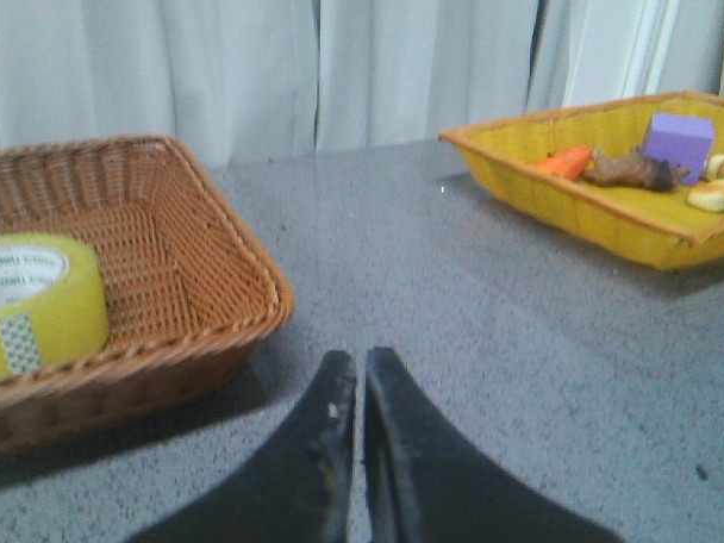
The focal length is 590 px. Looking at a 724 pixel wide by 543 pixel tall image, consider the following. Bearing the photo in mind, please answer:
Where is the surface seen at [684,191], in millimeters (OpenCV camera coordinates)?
(347, -87, 639)

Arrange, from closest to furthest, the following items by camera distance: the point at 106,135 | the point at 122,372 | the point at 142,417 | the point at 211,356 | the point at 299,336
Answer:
1. the point at 122,372
2. the point at 211,356
3. the point at 142,417
4. the point at 299,336
5. the point at 106,135

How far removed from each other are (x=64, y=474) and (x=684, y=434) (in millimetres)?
326

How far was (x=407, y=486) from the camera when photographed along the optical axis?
6.6cm

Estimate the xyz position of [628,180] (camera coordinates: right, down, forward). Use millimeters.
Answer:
(283, -97, 628)

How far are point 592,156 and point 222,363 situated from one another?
0.51m

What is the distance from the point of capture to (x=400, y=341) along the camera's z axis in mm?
397

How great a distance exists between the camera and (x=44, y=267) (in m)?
0.35

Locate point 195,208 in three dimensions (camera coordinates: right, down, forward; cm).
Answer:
(-12.4, -4.7, 43.8)

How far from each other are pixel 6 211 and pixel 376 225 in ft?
1.04

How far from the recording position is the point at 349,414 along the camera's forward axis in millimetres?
87

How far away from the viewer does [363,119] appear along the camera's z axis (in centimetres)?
73.9

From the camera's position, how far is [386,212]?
0.58 m

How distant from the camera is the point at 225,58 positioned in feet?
2.02

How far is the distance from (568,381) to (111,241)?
355 mm

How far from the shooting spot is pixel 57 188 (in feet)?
1.65

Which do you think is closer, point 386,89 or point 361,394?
point 361,394

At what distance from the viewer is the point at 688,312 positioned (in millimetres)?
447

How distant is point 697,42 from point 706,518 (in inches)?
32.81

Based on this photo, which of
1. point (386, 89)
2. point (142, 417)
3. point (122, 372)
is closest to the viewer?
point (122, 372)

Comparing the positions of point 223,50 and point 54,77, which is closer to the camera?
point 54,77

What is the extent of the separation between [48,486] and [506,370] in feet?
0.85

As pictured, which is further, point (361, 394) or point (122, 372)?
point (361, 394)
